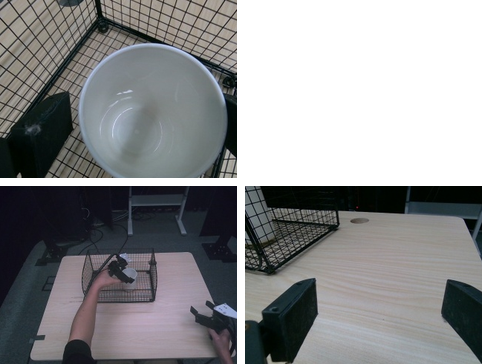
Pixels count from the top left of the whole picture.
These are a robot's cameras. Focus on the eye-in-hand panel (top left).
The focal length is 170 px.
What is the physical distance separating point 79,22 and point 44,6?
0.065m

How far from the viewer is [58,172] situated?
17.3 cm

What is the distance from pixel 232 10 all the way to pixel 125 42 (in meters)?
0.176

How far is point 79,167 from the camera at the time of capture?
17.4cm

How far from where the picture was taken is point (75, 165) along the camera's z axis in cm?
17.4

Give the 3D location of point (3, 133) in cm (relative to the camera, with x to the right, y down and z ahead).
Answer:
(-12.1, 4.6, 18.1)

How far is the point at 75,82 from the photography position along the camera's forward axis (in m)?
0.207

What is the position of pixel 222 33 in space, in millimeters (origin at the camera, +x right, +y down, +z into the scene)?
(149, -79, 231)

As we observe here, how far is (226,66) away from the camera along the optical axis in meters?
0.212

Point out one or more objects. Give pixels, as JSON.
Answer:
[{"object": "cup", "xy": [153, 111]}]

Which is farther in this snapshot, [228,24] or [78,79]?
[228,24]

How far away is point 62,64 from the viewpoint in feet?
0.690

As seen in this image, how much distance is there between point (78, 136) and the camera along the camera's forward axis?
185 mm

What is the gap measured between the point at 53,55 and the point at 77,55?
0.104 ft

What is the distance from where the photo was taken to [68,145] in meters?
0.182

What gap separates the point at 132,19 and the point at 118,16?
21mm

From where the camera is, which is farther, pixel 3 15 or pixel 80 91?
pixel 3 15
